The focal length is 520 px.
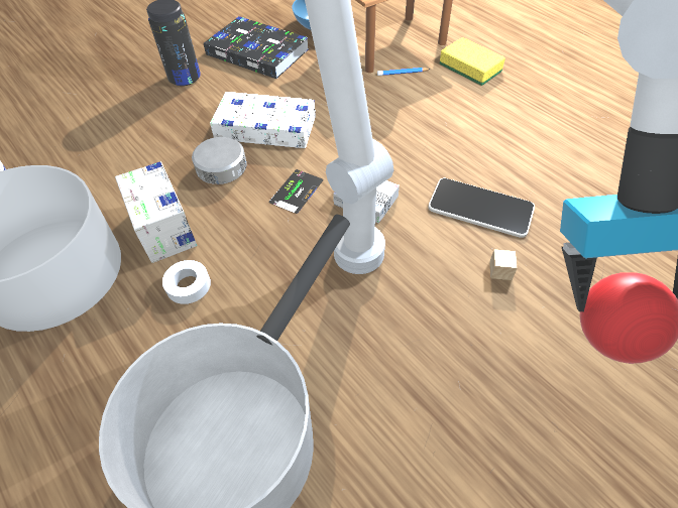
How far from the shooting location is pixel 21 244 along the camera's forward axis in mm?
785

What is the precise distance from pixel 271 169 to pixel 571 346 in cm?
53.6

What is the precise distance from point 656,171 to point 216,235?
59.9 cm

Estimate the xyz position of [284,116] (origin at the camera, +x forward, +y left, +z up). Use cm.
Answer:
(90.2, 9.6, 24.0)

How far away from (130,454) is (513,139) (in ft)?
2.499

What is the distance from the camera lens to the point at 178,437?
603 millimetres

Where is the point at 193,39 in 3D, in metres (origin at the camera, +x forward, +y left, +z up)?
(1.128, 0.316, 0.465)

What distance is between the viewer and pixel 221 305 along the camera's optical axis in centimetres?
71.5

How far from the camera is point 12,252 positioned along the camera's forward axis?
30.56 inches

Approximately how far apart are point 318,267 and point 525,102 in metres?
0.617

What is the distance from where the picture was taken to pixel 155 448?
23.48 inches

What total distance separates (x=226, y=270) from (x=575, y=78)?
2.569ft

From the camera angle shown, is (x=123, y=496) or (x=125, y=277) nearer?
(x=123, y=496)

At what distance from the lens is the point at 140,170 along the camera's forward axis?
769mm

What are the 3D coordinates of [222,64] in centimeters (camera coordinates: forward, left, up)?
(107.0, 24.0, 39.2)

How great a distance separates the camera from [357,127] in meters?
0.564

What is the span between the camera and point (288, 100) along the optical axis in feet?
3.050

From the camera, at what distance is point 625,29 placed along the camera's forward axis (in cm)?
32.8

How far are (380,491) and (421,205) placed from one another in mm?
432
